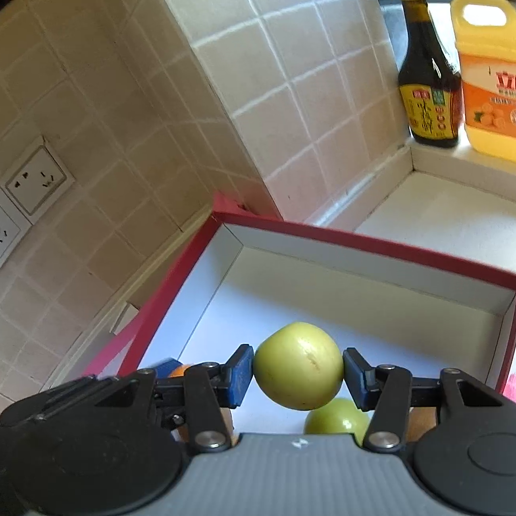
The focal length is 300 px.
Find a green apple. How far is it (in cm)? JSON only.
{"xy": [298, 364], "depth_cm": 11.7}
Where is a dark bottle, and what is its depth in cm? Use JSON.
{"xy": [428, 81], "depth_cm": 29.6}
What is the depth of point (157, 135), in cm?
35.3
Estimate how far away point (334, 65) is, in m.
0.27
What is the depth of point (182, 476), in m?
0.04
